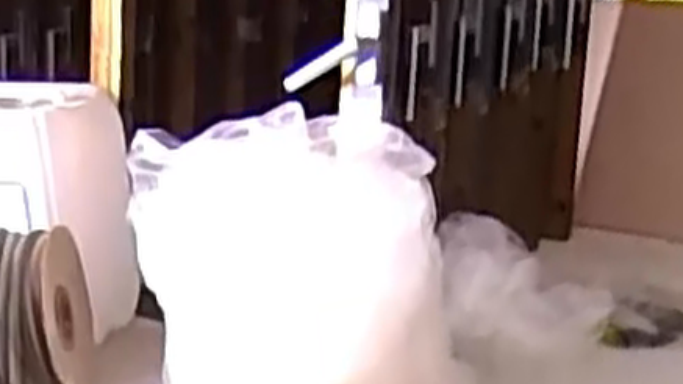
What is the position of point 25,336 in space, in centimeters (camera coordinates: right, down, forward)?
(-41.6, 19.0, 157.1)

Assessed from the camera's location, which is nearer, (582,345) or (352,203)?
(352,203)

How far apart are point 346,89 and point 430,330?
49.4 cm

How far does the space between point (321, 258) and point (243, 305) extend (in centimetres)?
14.0

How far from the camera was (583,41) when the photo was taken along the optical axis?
2.379 meters

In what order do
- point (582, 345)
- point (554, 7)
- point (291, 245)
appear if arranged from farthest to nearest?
1. point (554, 7)
2. point (582, 345)
3. point (291, 245)

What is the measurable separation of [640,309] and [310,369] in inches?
23.04

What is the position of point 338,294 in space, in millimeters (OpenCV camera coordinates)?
(-4, 123, 1458)

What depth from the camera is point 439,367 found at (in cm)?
134.2

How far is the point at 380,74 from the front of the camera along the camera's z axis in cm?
173.7

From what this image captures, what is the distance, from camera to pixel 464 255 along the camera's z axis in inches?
68.07

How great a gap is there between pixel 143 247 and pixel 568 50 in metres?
1.055

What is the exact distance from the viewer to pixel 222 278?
1.548 meters

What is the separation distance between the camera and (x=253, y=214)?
1.502 meters

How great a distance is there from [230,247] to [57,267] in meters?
0.302

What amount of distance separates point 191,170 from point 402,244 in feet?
0.971

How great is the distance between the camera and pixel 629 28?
2398 millimetres

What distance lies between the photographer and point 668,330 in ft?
5.995

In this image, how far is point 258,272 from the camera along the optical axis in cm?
152.4

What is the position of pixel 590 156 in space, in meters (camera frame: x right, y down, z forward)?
(0.501, -0.069, 2.495)

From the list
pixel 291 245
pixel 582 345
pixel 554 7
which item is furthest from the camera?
pixel 554 7

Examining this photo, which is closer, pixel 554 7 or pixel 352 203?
pixel 352 203
